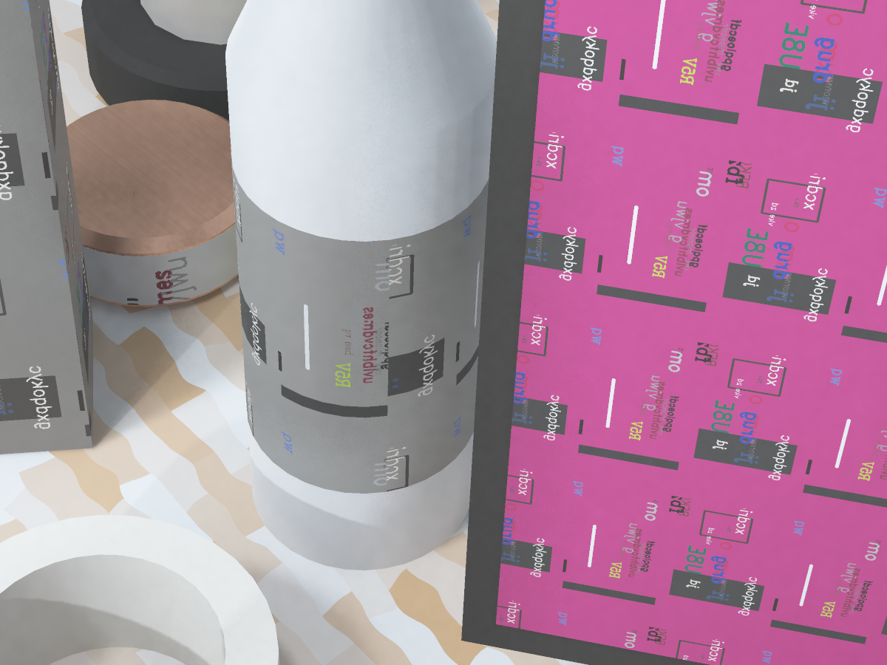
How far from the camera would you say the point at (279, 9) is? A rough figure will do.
539 millimetres.
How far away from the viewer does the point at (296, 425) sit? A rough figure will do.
633 millimetres.
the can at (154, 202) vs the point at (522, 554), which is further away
The can at (154, 202).
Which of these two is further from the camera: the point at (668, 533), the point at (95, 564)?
The point at (95, 564).
